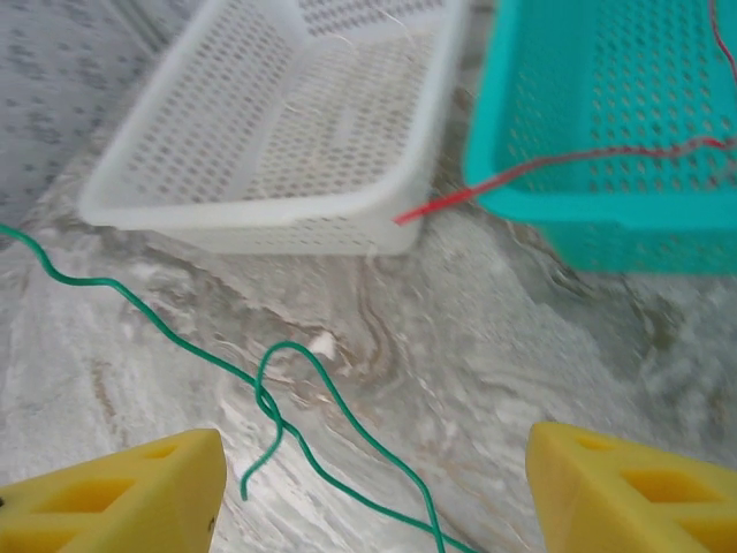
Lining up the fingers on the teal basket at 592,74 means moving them 16.6 centimeters to the right and 6.7 centimeters up.
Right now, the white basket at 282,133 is 40.2 centimeters from the gripper tips.
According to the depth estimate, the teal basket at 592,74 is 33.2 centimeters from the camera.
